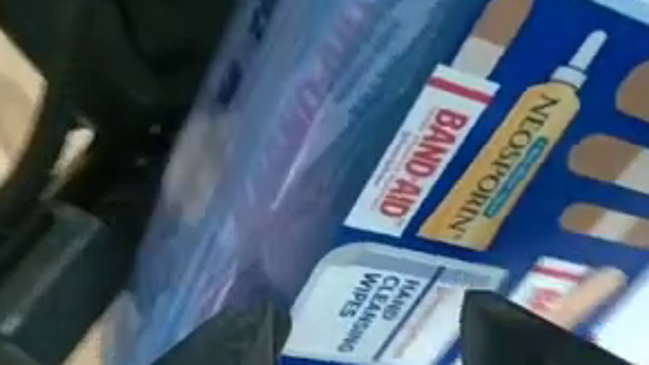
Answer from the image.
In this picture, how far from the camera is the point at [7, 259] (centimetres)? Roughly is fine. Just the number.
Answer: 15
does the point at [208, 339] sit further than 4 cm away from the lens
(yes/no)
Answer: Yes
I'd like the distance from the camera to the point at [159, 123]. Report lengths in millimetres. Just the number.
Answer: 163
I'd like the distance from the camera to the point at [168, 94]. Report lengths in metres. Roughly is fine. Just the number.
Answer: 0.16
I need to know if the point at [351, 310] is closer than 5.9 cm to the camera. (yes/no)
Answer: No
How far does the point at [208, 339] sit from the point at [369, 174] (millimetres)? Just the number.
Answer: 48
